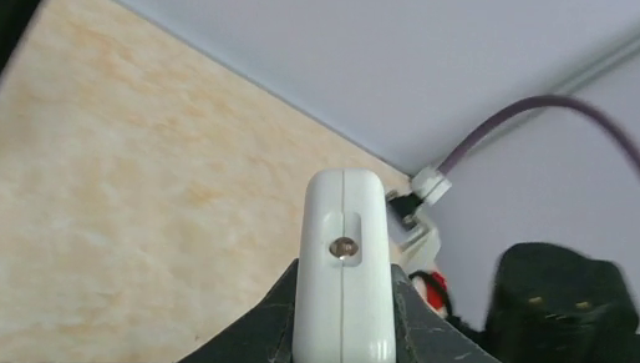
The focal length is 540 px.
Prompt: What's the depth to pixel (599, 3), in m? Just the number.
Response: 0.879

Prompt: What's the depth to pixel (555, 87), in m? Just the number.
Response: 1.015

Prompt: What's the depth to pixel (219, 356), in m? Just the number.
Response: 0.085

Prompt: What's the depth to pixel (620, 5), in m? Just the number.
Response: 0.894

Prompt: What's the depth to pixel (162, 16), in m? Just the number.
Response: 0.750

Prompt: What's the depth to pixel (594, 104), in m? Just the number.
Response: 0.971

